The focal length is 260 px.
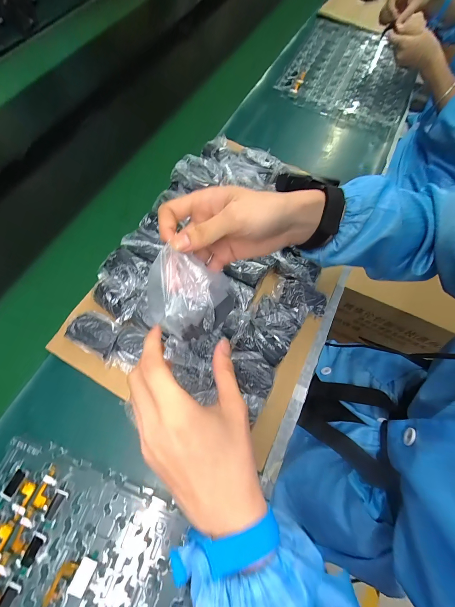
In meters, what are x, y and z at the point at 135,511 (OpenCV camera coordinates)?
(-0.110, 0.249, 0.309)

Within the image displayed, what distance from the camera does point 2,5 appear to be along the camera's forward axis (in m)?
0.664

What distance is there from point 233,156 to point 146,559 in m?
0.608

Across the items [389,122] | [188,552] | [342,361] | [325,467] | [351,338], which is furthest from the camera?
[351,338]

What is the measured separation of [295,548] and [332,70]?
94.4 centimetres

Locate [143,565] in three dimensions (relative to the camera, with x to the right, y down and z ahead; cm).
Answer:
(-9.4, 29.4, 29.0)

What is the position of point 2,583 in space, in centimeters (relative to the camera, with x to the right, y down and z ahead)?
(-24.4, 30.5, 28.1)

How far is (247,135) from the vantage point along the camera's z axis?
697 mm

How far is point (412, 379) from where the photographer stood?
0.430 metres

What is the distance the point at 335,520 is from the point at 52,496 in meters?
0.389

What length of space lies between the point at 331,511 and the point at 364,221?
16.32 inches

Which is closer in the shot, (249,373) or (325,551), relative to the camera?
(249,373)

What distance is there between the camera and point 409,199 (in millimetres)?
298

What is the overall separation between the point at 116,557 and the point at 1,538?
13.4cm

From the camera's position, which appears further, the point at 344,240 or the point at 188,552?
the point at 344,240

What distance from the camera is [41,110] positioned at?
0.938 m

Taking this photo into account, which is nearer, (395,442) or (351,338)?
(395,442)

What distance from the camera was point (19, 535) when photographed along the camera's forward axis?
29.6 cm

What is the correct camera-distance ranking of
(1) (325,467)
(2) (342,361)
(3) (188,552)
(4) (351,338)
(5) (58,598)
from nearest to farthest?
(3) (188,552) → (5) (58,598) → (1) (325,467) → (2) (342,361) → (4) (351,338)

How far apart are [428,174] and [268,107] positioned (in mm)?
520

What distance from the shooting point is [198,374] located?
0.349m

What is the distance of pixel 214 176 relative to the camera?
473 millimetres

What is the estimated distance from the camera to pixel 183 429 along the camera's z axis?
0.179 meters
